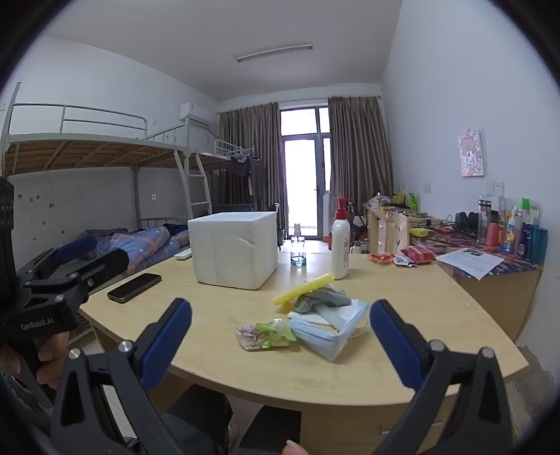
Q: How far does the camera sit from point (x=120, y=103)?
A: 175.9 centimeters
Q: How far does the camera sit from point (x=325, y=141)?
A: 366.0 centimeters
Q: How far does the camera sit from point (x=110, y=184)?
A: 192.0 centimeters
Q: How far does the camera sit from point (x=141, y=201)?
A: 244.7 centimeters
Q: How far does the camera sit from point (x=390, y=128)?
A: 299.2 centimeters
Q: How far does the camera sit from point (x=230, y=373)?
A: 22.8 centimeters
